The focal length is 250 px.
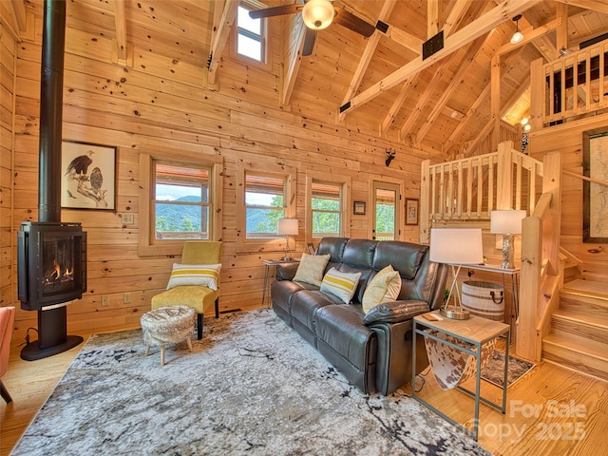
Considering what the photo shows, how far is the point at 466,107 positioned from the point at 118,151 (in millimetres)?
7027

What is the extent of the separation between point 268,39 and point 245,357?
175 inches

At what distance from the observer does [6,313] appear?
1579mm

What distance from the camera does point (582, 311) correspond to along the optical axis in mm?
2521

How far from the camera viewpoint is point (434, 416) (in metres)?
1.66

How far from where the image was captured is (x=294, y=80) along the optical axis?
400 cm

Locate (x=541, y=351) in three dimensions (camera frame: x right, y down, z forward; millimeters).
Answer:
(2213, 1153, 2359)

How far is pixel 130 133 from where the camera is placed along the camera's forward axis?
315 cm

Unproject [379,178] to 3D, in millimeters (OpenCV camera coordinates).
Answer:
(1587, -1048, 5332)

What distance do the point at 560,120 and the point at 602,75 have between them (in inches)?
23.9

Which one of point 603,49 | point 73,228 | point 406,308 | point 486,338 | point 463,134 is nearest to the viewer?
point 486,338

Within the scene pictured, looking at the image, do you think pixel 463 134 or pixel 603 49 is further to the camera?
pixel 463 134

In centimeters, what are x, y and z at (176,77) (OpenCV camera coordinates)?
(-172, -203, 341)

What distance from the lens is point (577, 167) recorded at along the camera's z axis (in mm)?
3367

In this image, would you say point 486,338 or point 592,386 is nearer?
point 486,338

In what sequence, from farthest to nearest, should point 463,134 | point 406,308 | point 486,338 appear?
point 463,134 > point 406,308 > point 486,338

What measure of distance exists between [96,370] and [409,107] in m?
6.41

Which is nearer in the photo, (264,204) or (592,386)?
(592,386)

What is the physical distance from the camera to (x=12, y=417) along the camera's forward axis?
5.30ft

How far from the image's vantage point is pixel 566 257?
10.5 ft

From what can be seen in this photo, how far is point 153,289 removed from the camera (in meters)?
3.27

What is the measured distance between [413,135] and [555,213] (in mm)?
3693

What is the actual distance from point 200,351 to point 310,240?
253 centimetres
